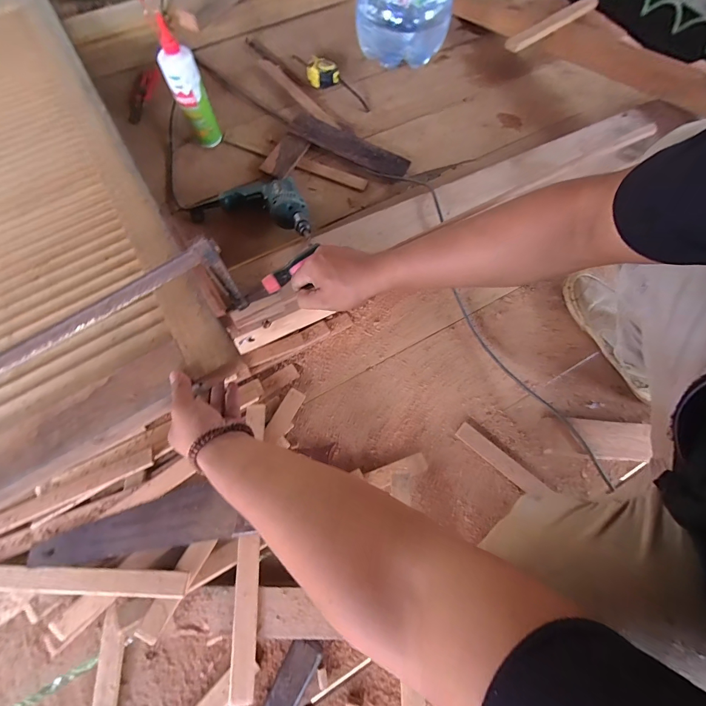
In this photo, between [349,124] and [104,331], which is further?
[349,124]

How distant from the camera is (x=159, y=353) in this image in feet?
1.411

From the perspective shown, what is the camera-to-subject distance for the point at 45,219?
55.6 centimetres

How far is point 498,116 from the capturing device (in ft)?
2.920

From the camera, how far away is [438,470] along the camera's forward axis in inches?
23.10

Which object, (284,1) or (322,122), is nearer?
(322,122)

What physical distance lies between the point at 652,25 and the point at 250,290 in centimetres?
136.9

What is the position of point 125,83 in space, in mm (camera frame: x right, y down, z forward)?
(-632, -748, 941)

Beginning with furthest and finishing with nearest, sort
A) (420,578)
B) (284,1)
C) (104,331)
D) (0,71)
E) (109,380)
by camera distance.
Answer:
(284,1) > (0,71) > (104,331) > (109,380) > (420,578)

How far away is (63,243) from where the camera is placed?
1.740 feet

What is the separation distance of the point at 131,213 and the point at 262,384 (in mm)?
341

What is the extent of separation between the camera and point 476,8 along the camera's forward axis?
1.018 metres

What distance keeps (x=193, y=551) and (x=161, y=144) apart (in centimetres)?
91.3

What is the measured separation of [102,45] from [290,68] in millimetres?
523

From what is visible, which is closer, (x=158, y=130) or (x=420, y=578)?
(x=420, y=578)

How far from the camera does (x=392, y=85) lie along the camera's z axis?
2.958ft

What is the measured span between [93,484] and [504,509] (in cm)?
67.1

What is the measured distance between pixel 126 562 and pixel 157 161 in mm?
854

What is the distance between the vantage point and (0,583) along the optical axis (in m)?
0.496

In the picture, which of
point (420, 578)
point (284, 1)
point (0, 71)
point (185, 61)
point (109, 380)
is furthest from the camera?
point (284, 1)

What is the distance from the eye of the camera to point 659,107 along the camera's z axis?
77.1 centimetres

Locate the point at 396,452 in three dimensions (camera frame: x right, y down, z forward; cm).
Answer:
(7.7, 17.4, 59.6)

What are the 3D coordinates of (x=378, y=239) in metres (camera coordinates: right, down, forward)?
(0.049, -0.218, 0.649)
